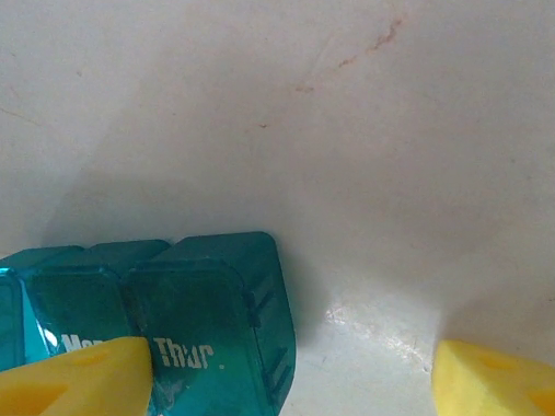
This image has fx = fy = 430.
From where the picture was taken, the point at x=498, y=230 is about 8 cm away.
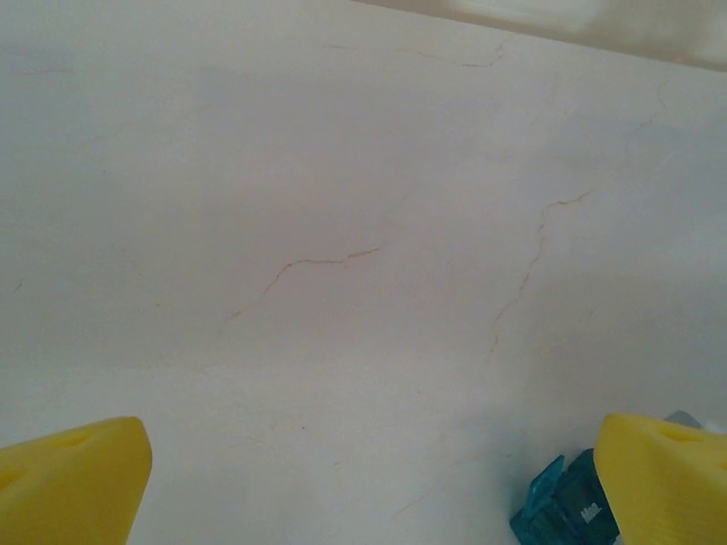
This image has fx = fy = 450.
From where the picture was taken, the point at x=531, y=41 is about 50 cm away.
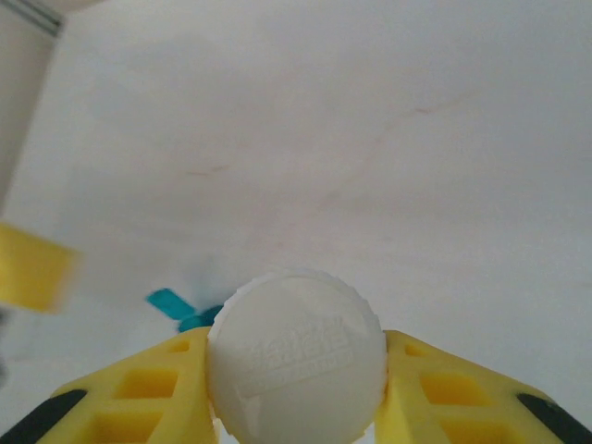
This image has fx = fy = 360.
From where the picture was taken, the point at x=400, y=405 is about 6 cm away.
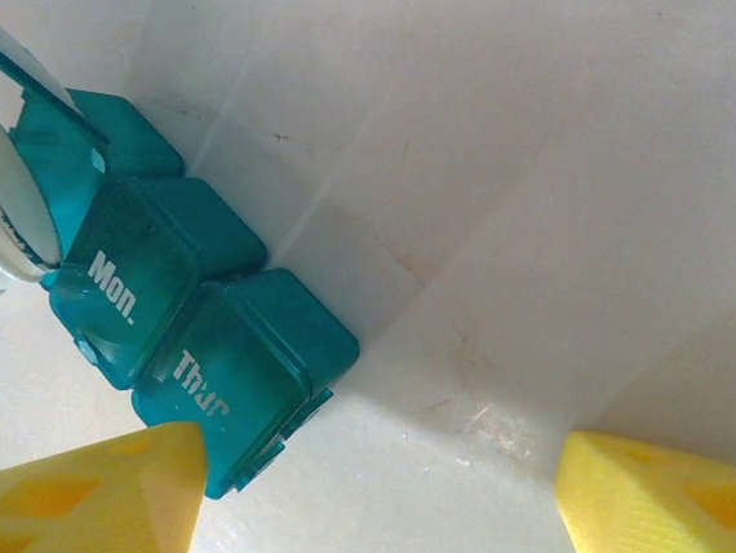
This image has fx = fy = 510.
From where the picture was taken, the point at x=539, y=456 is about 9 cm away.
